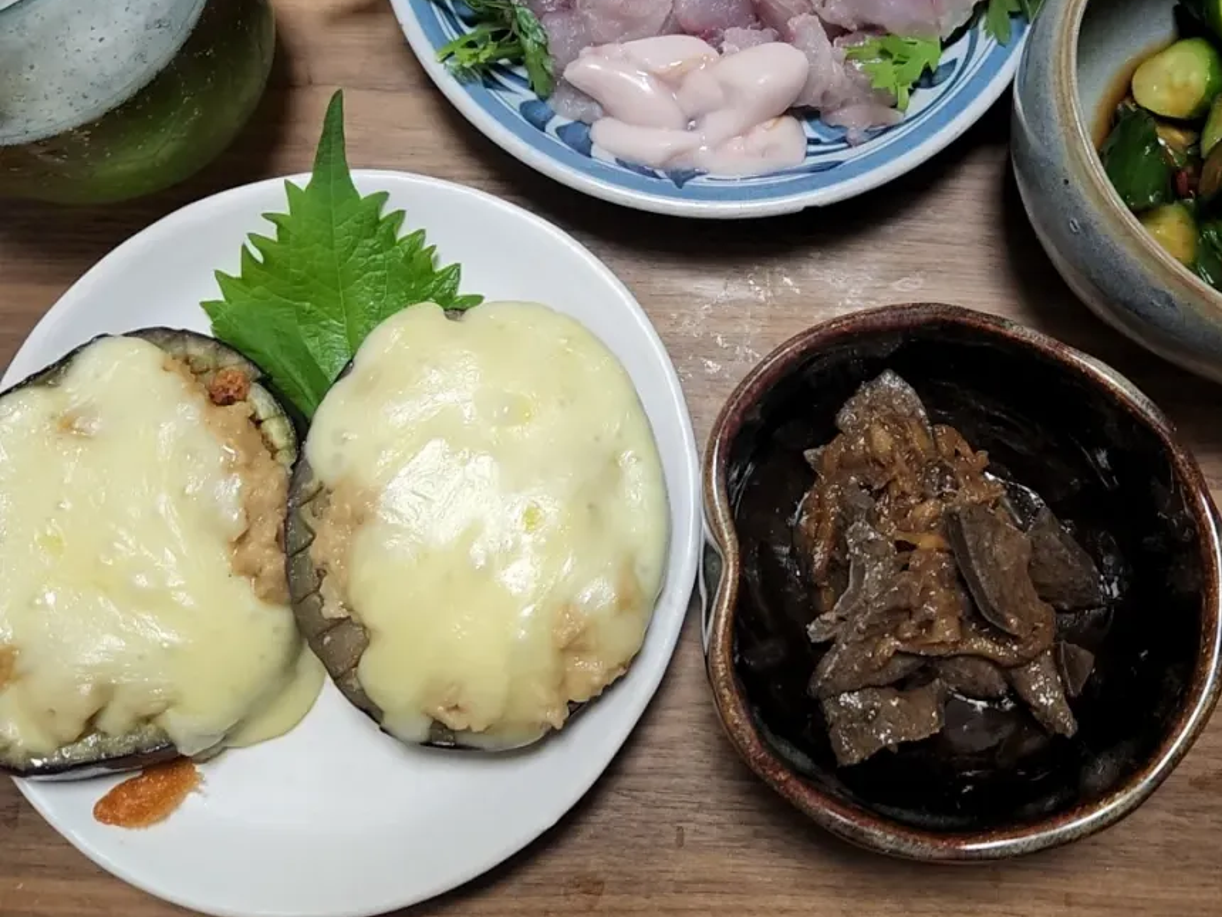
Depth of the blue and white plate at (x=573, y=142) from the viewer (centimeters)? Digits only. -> 50.2
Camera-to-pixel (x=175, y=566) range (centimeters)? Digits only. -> 44.1
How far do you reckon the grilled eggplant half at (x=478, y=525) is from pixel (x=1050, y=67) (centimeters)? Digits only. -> 17.8
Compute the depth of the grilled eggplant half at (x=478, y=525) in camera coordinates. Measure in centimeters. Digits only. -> 44.0
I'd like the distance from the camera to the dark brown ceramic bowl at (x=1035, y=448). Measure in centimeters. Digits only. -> 46.6
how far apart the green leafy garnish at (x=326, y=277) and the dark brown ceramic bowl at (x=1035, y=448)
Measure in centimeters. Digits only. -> 19.0
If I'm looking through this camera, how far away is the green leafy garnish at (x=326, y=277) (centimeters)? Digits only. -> 48.9
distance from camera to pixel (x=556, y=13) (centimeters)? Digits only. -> 51.8
